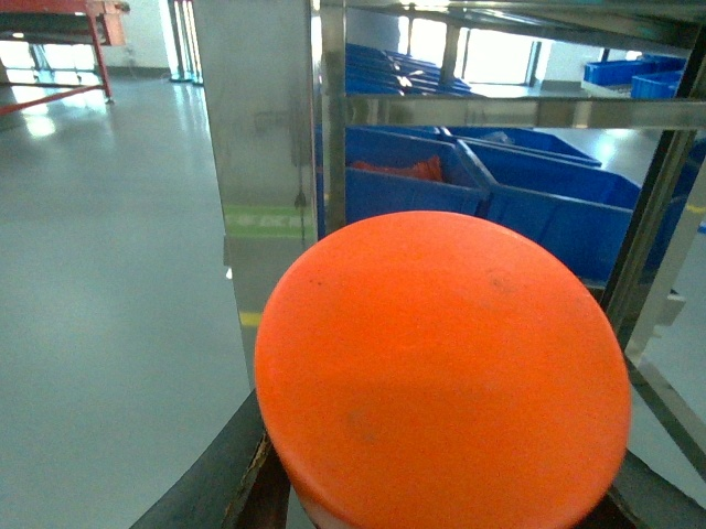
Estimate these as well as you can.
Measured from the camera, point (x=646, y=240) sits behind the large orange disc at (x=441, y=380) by 73.3 cm.
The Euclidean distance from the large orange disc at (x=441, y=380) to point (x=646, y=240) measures 89.4 cm.
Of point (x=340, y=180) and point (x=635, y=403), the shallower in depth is point (x=340, y=180).
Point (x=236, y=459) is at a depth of 6.8 cm.
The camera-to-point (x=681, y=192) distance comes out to 72.5 cm.
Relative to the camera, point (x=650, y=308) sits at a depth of 81.1 cm.
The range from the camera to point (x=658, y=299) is 80.4 cm.
